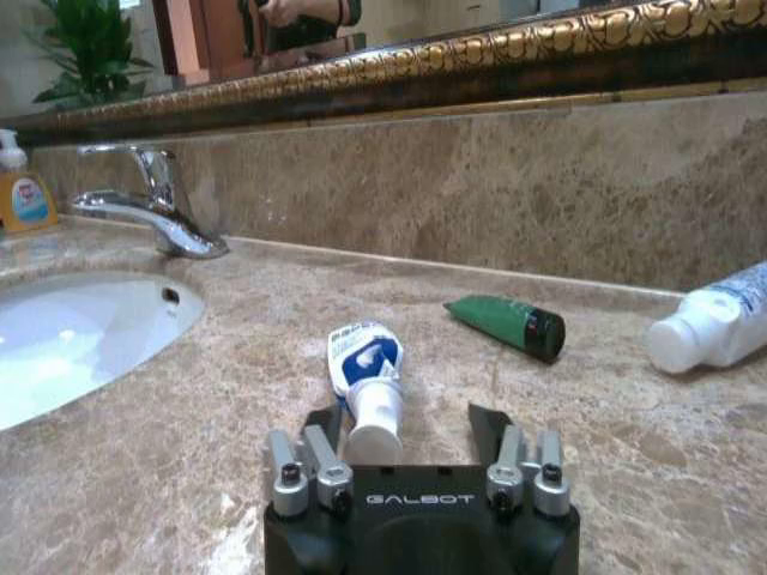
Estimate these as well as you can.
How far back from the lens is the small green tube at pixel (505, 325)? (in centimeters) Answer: 29.3 centimeters
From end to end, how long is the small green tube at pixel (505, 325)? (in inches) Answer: 3.5 inches
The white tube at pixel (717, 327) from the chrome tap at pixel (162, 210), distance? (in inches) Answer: 24.1 inches
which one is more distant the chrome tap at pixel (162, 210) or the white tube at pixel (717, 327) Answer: the chrome tap
